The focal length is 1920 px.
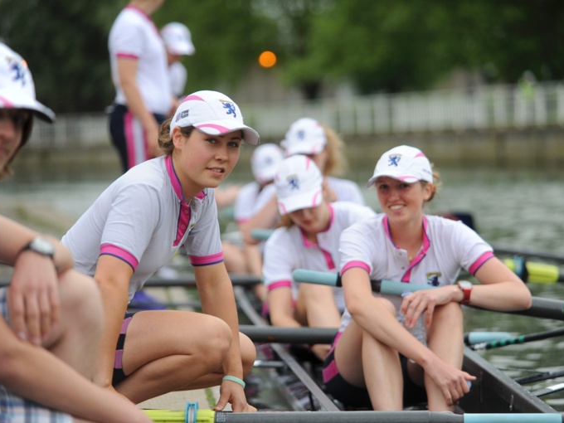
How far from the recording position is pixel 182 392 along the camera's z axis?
8816 millimetres

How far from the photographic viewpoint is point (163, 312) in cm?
696

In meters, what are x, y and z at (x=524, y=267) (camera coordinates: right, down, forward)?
(1.27, 0.29, 10.05)

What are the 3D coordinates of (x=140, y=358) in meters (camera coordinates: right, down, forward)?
(-0.50, 0.52, 6.83)

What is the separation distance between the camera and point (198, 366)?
682 cm

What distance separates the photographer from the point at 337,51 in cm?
6743

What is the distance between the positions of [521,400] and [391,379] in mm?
556

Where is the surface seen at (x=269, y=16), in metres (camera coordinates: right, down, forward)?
(-0.52, -7.84, 77.07)

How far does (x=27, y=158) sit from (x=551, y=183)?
40436mm

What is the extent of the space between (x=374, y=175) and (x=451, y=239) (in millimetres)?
446

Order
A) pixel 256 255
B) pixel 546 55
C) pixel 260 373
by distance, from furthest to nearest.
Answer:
1. pixel 546 55
2. pixel 256 255
3. pixel 260 373

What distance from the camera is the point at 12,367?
475 centimetres

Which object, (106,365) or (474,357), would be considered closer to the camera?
(106,365)

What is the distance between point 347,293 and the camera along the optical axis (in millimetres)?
7967

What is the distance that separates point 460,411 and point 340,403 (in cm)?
53

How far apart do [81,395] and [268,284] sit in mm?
5873

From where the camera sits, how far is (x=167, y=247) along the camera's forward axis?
7003mm

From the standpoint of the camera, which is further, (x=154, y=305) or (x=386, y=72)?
(x=386, y=72)

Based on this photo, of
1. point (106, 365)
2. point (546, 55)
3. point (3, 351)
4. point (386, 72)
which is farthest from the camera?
point (386, 72)

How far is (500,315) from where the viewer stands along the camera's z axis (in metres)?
14.1

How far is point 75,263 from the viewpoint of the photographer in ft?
23.4

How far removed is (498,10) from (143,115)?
44895mm

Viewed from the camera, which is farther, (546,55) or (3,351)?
(546,55)
